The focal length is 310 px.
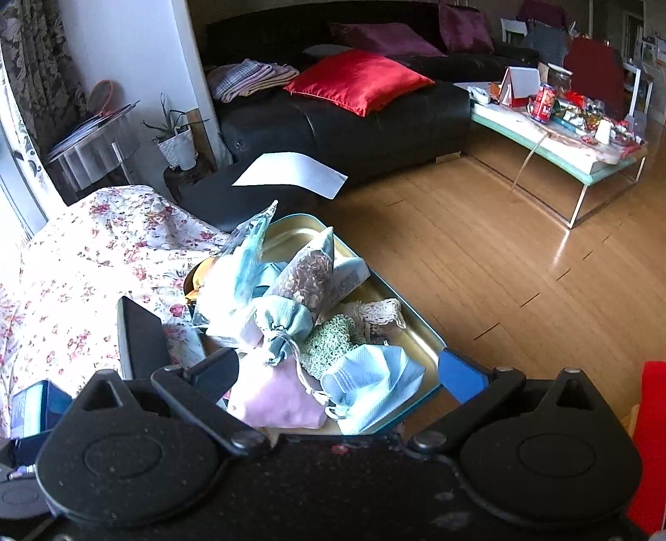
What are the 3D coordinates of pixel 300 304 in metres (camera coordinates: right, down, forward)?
(-0.029, 0.022, 0.233)

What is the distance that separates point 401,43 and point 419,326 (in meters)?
2.051

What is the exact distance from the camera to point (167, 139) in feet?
2.806

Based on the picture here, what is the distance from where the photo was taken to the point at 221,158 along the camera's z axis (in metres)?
1.081

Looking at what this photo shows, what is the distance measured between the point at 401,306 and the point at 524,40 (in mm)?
3428

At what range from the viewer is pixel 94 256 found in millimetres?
432

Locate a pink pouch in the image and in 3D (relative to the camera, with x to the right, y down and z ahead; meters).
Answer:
(275, 400), at (-0.049, 0.096, 0.223)

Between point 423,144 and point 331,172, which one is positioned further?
point 423,144

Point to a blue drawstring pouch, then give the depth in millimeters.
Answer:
(291, 321), 229 millimeters

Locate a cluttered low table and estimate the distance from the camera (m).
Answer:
[562, 137], 0.759 m

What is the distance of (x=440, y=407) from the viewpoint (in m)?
0.558

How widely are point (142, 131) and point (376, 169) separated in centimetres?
86.4

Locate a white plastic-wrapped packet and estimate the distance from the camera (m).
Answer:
(237, 275), 0.292 m

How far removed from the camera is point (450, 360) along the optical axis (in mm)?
118

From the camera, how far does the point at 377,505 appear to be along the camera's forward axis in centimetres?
4.3

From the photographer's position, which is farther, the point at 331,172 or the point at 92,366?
the point at 331,172

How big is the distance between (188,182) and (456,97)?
104.1cm

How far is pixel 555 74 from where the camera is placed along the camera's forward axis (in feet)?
3.685

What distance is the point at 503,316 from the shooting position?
0.694 meters

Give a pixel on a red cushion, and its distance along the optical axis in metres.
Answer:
(358,79), 0.890 metres

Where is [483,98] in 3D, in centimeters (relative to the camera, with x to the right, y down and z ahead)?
(59.6, -72.9, 104.0)

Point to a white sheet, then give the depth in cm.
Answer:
(291, 173), 71.1 cm

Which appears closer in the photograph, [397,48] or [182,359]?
[182,359]
